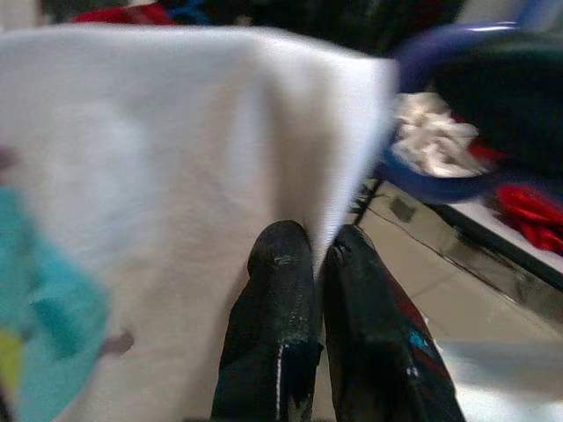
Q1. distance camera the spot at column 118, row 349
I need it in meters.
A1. about 0.127 meters

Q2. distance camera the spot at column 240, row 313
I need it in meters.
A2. about 0.066 meters

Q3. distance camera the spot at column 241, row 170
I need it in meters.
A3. about 0.104 meters

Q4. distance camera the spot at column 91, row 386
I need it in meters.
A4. about 0.129 meters

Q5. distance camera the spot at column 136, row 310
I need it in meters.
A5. about 0.123 meters

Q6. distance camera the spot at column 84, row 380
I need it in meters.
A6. about 0.129 meters

